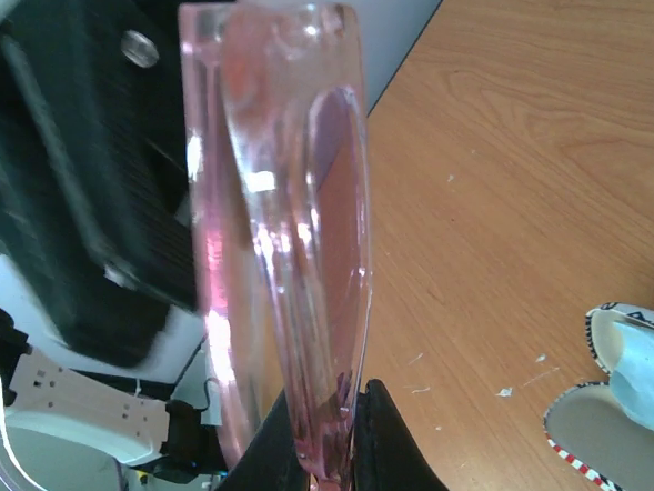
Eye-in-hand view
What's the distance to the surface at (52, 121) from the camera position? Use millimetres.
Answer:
76 millimetres
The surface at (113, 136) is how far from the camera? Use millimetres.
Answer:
72 millimetres
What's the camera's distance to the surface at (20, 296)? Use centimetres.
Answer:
67 centimetres
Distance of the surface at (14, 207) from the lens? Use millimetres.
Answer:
74 millimetres
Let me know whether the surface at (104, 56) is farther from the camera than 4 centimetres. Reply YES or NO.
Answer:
YES
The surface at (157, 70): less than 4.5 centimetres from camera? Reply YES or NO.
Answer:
NO
